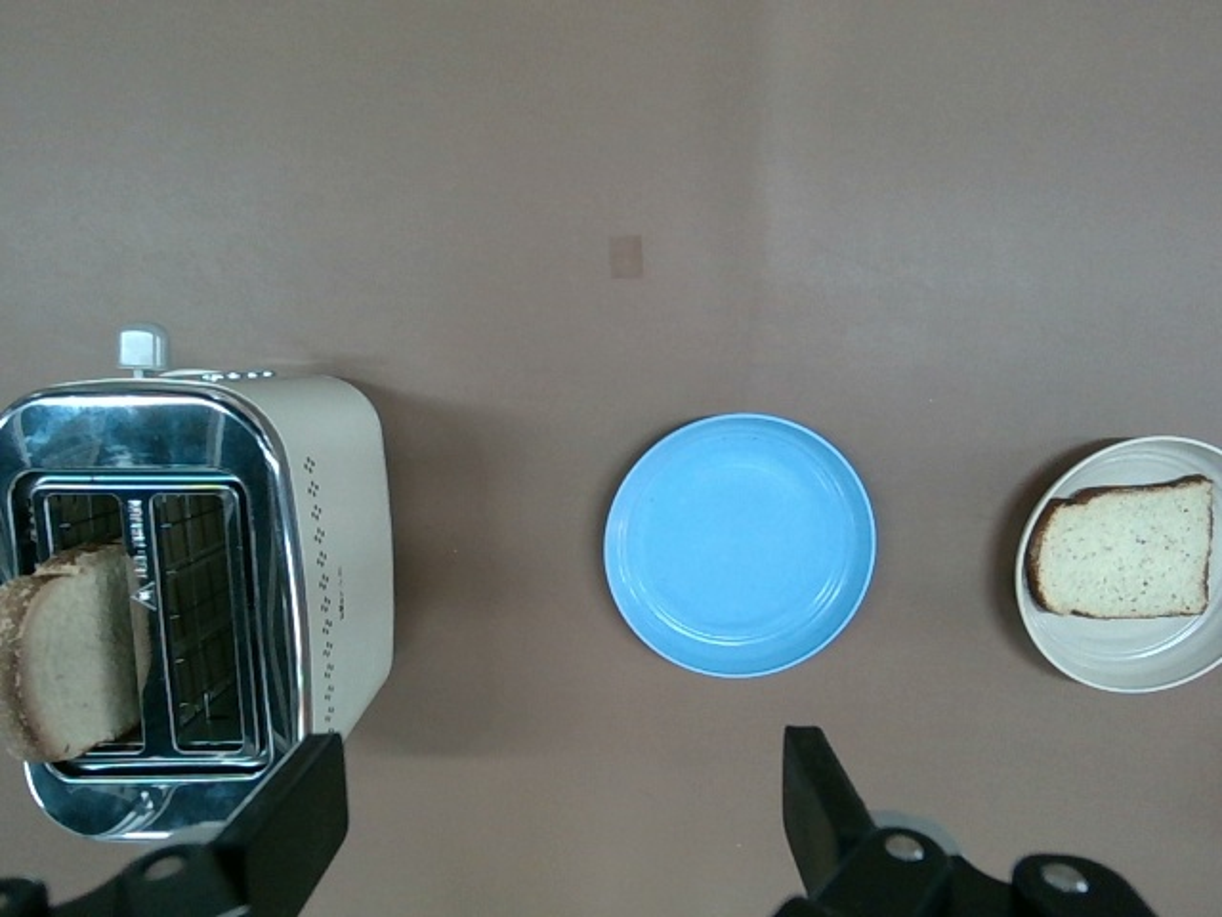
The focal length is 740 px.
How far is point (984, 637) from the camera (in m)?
0.577
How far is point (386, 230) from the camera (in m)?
0.522
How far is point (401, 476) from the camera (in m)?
0.548
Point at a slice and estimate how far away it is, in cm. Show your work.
Location: (77, 650)
Endpoints: (75, 549), (75, 757)
Apparent span = 757 - 549 = 208 px
Actual span: about 10.3 cm
Depth = focal length * actual span / apparent span = 740 * 10.3 / 208 = 36.6 cm
